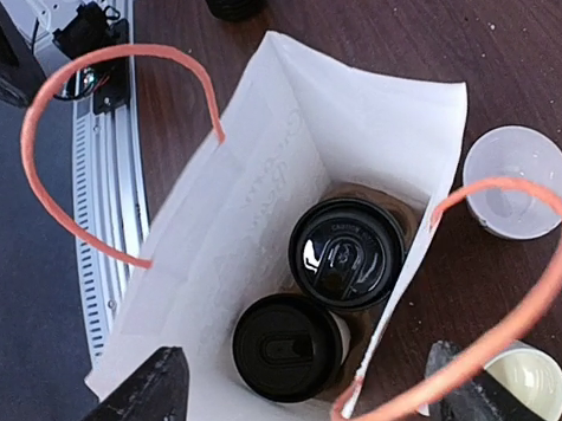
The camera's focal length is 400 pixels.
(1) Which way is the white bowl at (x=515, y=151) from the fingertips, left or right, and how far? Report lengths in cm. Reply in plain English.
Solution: 22.5 cm to the right, roughly.
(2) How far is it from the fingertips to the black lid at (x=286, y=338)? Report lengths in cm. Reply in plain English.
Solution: I'd put it at 20.1 cm.
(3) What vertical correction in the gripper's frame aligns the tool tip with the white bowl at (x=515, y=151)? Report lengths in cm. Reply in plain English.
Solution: Shift 6.5 cm down.
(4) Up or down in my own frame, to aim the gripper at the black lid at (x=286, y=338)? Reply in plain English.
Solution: Go down.
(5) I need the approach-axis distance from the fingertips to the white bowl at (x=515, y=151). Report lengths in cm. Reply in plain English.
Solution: Close to 29.5 cm.
